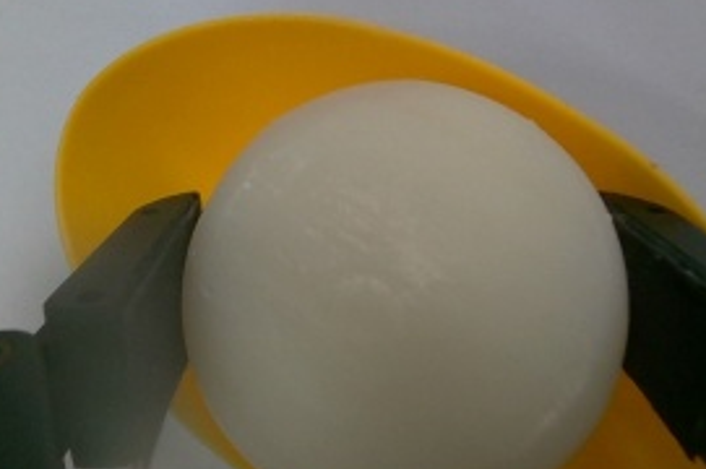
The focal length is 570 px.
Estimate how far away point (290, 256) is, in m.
0.074
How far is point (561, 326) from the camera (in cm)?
7.3
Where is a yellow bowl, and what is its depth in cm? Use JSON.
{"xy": [173, 110], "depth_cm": 11.7}
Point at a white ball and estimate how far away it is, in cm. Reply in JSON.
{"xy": [405, 277], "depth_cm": 7.2}
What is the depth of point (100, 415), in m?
0.068
